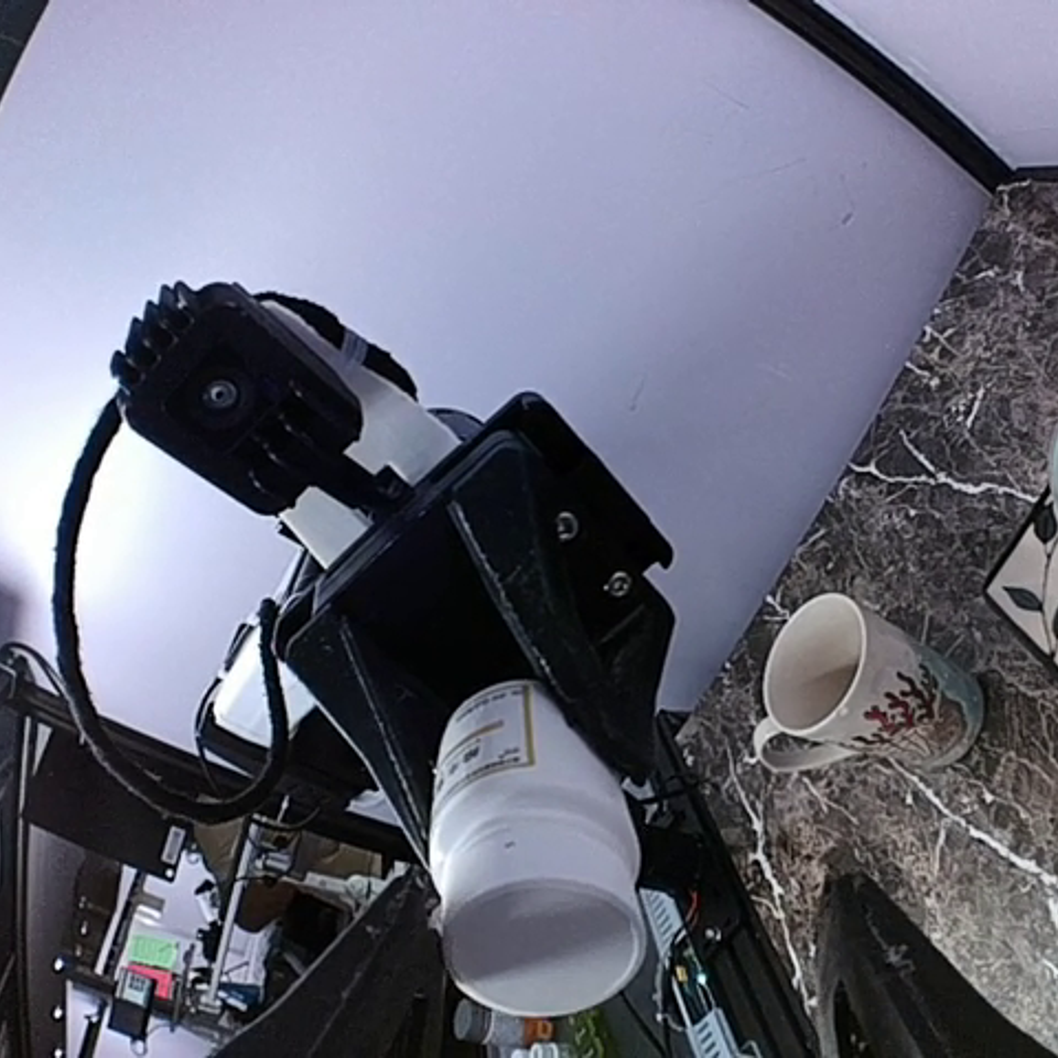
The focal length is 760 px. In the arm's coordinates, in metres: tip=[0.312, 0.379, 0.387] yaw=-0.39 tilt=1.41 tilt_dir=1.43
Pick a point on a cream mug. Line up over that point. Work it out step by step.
Cream mug: at (847, 704)
Going straight down, the gripper lands at: (629, 914)
Offset right in the picture ≈ -0.141 m (measured parallel to the ground, though from here the point appears right of the landing spot)
Offset up in the picture ≈ 0.206 m
Picture right, in the arm's axes = (cos(yaw), sin(yaw)) = (cos(-0.39), sin(-0.39)) = (0.925, -0.380)
Picture up, in the arm's axes = (-sin(yaw), cos(yaw)) = (0.380, 0.925)
Move = offset right × picture right + offset up × picture up = -0.141 × (0.925, -0.380) + 0.206 × (0.380, 0.925) = (-0.052, 0.244) m
Goal = tip + move = (0.312, 0.379) + (-0.052, 0.244) = (0.260, 0.623) m
Distance to move = √((-0.052)² + 0.244²) = 0.249 m
Lined up already (within 0.02 m)? 0.249 ≥ 0.02, so no
